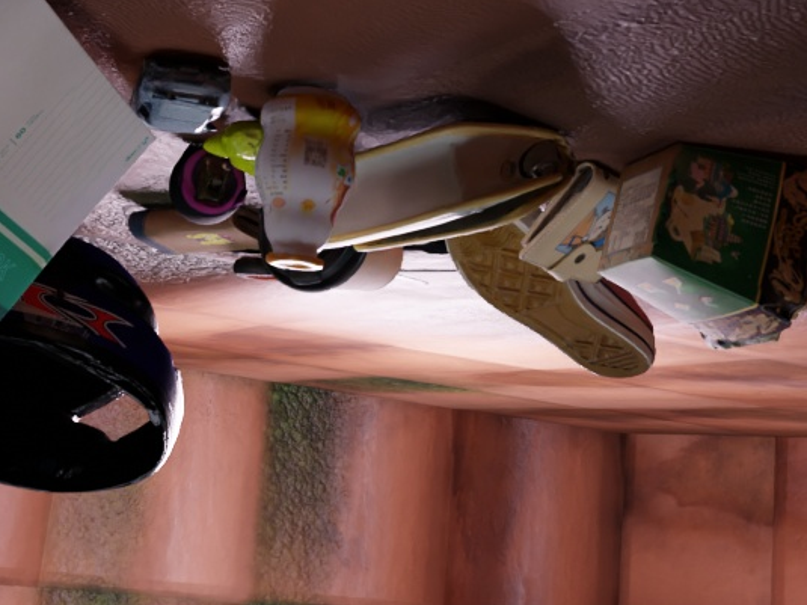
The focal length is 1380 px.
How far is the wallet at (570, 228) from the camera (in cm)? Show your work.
Edges: (587, 160), (558, 280)
Real size across the view ~ 8.8 cm
Apparent size = sqrt((587 - 558)**2 + (280 - 160)**2) = 123 px
Distance from the camera = focal length * real size / apparent size = 1380 * 8.8 / 123 = 98.7 cm
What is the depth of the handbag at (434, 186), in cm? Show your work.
Edges: (332, 227), (571, 151)
Real size across the view ~ 16.8 cm
Apparent size = sqrt((571 - 332)**2 + (227 - 151)**2) = 251 px
Distance from the camera = focal length * real size / apparent size = 1380 * 16.8 / 251 = 92.4 cm
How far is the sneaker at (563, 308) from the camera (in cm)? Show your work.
Edges: (456, 237), (651, 367)
Real size across the view ~ 18.6 cm
Apparent size = sqrt((651 - 456)**2 + (367 - 237)**2) = 234 px
Distance from the camera = focal length * real size / apparent size = 1380 * 18.6 / 234 = 109.7 cm
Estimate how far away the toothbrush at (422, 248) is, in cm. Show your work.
Edges: (256, 248), (447, 246)
Real size across the view ~ 17.9 cm
Apparent size = sqrt((447 - 256)**2 + (248 - 246)**2) = 191 px
Distance from the camera = focal length * real size / apparent size = 1380 * 17.9 / 191 = 129.3 cm
